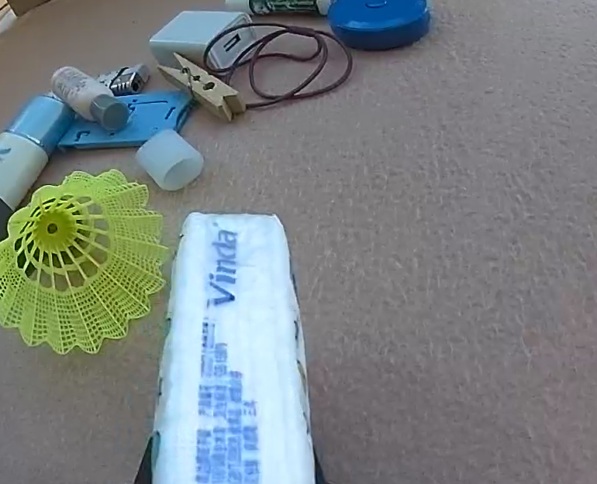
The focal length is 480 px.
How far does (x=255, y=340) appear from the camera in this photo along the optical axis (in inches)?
3.28

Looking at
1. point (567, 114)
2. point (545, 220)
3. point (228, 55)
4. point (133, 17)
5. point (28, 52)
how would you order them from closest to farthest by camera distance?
point (545, 220) → point (567, 114) → point (228, 55) → point (133, 17) → point (28, 52)

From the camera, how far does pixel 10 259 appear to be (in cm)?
14.3

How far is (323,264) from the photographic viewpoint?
0.501 feet

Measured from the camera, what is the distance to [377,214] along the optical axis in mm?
158

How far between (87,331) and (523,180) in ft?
0.520

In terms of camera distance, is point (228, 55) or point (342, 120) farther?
point (228, 55)

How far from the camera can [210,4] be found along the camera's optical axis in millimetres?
296

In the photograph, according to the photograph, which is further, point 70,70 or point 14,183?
point 70,70

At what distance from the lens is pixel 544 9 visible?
20.4 centimetres

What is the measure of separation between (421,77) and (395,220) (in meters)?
0.078

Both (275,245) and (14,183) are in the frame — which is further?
(14,183)

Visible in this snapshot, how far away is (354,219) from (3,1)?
2.329 feet

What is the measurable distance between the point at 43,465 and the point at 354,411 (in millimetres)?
110

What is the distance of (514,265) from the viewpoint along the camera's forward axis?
0.442 feet

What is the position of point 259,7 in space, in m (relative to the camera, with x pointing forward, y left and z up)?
(0.252, 0.018, 0.137)

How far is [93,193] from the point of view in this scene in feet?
0.487

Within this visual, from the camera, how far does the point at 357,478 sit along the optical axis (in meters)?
0.112

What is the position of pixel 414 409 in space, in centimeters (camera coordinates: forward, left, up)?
(11.9, -3.2, -4.3)

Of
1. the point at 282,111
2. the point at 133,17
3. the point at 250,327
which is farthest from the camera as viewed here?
the point at 133,17

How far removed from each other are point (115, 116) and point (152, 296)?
105mm

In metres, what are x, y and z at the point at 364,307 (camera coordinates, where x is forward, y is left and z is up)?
(0.140, -0.020, -0.019)
